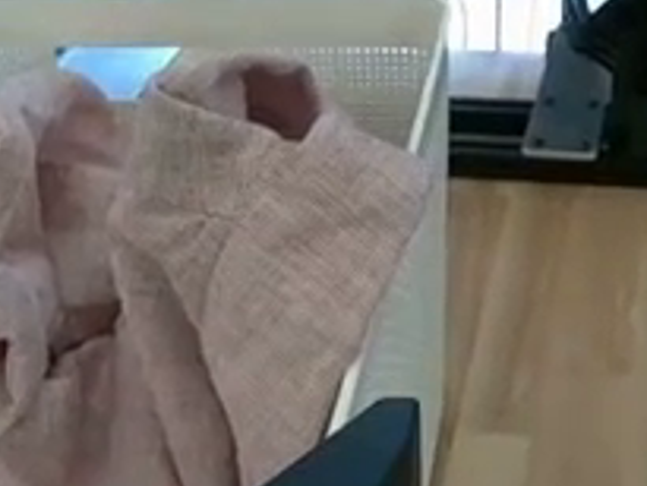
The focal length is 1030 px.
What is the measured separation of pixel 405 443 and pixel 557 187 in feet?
2.034

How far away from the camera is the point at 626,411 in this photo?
52.4 centimetres

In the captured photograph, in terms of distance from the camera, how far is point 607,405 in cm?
53.0

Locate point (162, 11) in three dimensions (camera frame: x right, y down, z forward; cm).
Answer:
(-7.0, -10.3, 46.8)

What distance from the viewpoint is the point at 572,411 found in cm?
53.0

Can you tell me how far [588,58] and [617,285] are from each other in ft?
0.773

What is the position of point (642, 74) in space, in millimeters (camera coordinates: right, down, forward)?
(200, -106, 626)

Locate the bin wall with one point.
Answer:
[418, 266]

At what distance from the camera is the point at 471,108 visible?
75.4 centimetres

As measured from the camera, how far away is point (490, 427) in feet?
1.743

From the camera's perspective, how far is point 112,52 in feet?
1.590

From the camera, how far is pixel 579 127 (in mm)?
704

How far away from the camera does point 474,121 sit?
744 millimetres

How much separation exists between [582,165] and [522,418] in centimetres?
22.2
